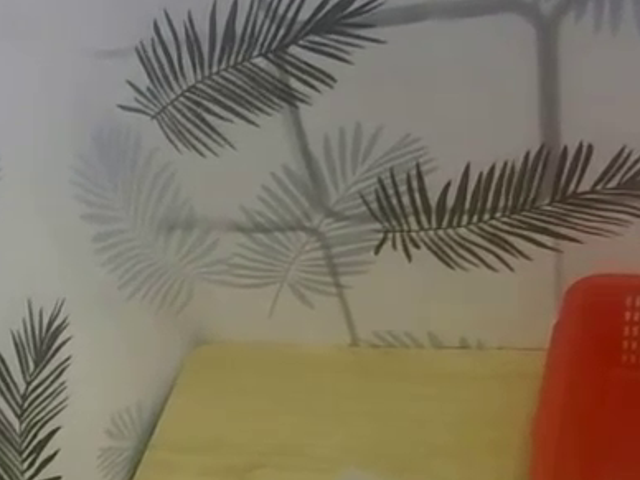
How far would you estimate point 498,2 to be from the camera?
59.2 centimetres

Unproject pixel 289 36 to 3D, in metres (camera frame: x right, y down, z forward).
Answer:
(-0.022, -0.159, 0.629)

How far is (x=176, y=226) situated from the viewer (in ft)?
2.642

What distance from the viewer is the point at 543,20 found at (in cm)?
59.6

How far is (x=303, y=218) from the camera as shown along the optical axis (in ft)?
2.515

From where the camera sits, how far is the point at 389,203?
729 millimetres

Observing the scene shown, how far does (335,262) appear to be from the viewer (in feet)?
2.628

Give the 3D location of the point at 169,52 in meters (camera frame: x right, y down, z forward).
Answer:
(-0.114, -0.156, 0.664)

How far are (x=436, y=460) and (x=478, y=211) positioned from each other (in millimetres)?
244

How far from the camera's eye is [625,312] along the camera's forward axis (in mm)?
746

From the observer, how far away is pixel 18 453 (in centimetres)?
63.3

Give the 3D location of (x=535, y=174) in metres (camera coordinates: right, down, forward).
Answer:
(0.170, -0.056, 0.686)

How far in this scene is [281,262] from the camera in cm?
80.9
